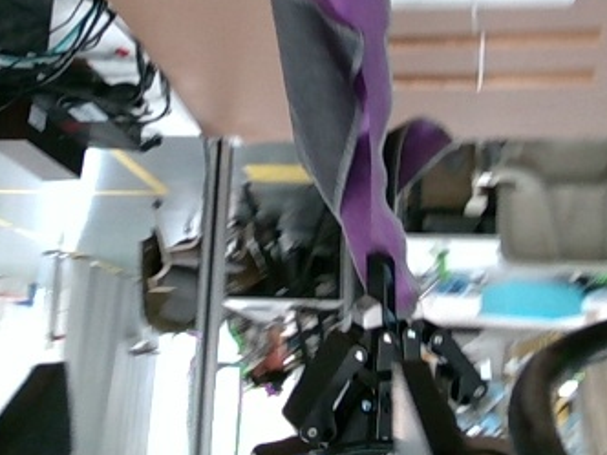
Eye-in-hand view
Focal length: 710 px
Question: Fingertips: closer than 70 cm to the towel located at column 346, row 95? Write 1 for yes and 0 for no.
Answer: 1

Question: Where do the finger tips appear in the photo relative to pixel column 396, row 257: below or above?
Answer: below

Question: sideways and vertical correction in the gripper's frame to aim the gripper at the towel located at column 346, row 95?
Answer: 5.4 cm to the right, then 4.5 cm up

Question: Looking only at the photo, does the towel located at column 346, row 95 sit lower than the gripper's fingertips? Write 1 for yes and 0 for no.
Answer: 0

